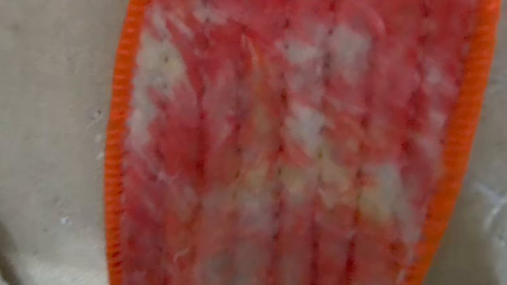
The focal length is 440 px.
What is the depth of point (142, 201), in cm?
9.6
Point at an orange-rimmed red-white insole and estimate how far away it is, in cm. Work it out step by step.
Position in the image: (310, 32)
Endpoints: (117, 59), (471, 141)
Size in pixels = sqrt((471 - 117)^2 + (141 - 59)^2) = 363 px
Actual size ≈ 7.2 cm
Depth = focal length * actual size / size in pixels = 440 * 7.2 / 363 = 8.7 cm
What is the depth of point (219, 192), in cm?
9.3
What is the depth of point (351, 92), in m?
0.085
